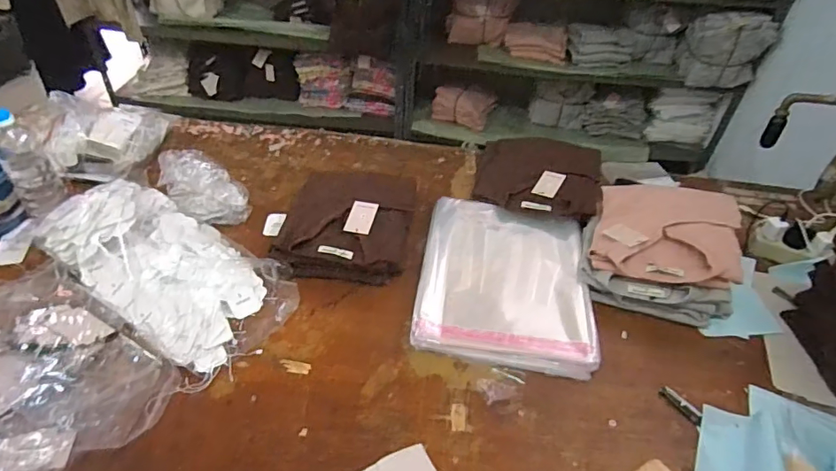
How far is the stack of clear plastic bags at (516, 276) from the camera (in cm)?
98.4
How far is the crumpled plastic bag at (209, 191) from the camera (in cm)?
109.4
